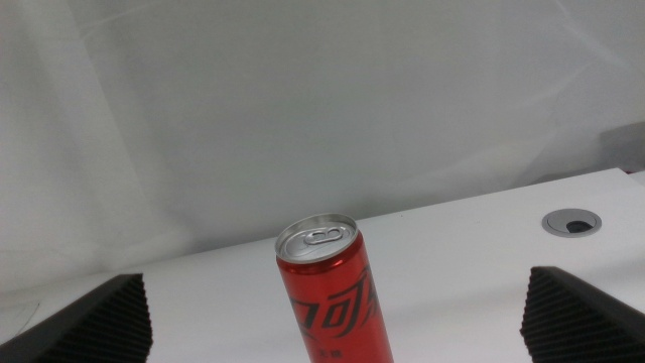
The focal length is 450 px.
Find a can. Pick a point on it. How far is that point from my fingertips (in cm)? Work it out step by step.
Where the fingertips would meet: at (345, 307), depth ≈ 11.9 cm
Can: at (320, 253), depth ≈ 26.3 cm
Forward = object depth - fingertip depth = 26.3 - 11.9 = 14.4 cm
Right of the fingertips ≈ -0.5 cm
Down from the fingertips ≈ 0.8 cm
Distance = √(forward² + right² + down²) = √(14.4² + (-0.5)² + 0.8²) = 14.4 cm
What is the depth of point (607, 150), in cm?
61.9
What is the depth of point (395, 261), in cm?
50.0
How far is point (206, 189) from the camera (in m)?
0.610
